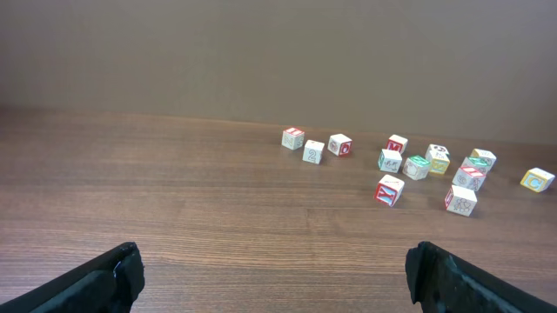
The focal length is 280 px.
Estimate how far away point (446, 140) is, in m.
0.648
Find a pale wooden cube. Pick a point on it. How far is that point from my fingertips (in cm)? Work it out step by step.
Where the fingertips would meet: at (276, 257), depth ≈ 9.5 cm
Pale wooden cube: at (461, 200), depth ≈ 39.9 cm
Forward = object depth − fingertip depth = 39.9 − 9.5 = 30.4 cm
Right of the fingertips ≈ 26.1 cm
Down from the fingertips ≈ 2.8 cm
Total distance = √(forward² + right² + down²) = √(30.4² + 26.1² + 2.8²) = 40.2 cm
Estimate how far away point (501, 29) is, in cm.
54.3
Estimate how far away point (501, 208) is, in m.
0.434
